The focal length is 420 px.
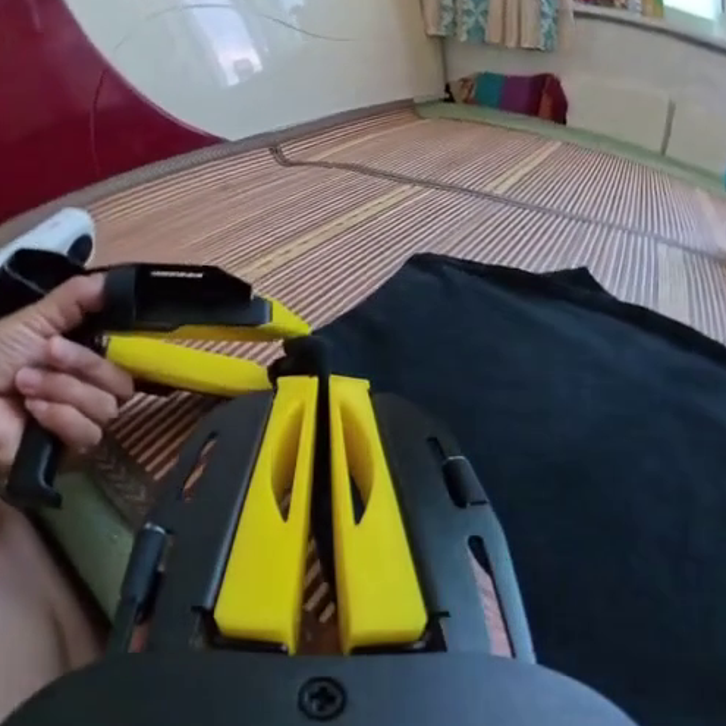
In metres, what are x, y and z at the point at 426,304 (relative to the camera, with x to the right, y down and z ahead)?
(0.084, -0.078, 0.545)

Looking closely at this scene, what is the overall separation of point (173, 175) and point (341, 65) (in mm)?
995

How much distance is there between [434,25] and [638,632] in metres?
2.808

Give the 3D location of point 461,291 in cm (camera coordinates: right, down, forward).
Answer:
(13.6, -9.9, 56.1)

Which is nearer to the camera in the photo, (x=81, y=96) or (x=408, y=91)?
(x=81, y=96)

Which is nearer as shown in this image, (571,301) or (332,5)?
(571,301)

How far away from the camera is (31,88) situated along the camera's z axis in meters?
0.705

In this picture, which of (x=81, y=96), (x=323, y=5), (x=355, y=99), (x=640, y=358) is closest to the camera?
(x=640, y=358)

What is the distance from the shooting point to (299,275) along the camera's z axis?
2.398 ft

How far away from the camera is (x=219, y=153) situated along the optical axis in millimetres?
1234

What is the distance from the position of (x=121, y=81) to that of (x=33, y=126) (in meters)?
0.289

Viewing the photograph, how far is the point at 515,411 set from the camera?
0.409 m

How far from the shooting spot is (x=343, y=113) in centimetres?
166.6

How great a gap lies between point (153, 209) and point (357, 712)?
48.92 inches

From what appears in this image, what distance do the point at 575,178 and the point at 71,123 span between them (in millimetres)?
1549

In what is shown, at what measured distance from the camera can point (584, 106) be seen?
1.961m

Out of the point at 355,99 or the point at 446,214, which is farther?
the point at 355,99

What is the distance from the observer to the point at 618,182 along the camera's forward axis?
4.108ft

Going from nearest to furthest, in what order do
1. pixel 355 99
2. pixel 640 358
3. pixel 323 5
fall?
pixel 640 358 → pixel 323 5 → pixel 355 99

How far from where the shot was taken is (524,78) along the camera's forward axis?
205.2 centimetres

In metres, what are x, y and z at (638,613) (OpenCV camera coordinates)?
(0.236, 0.204, 0.265)

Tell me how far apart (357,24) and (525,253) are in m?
1.607

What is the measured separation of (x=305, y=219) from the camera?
935 millimetres
